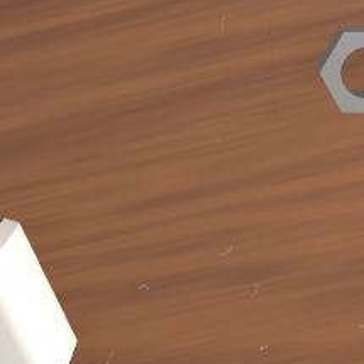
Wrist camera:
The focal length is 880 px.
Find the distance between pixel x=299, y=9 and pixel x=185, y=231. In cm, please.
6.3
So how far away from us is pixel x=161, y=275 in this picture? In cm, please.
23.3
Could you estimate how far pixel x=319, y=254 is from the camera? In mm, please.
229
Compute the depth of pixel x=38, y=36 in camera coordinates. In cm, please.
21.6
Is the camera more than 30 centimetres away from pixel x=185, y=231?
no
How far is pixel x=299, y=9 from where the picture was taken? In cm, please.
21.1
